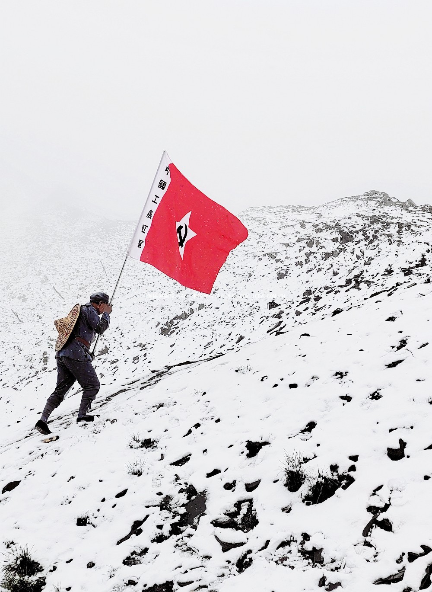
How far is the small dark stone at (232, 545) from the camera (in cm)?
300.8
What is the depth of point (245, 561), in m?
2.791
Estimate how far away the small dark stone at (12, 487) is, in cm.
443.0
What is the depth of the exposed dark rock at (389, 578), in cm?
230.9
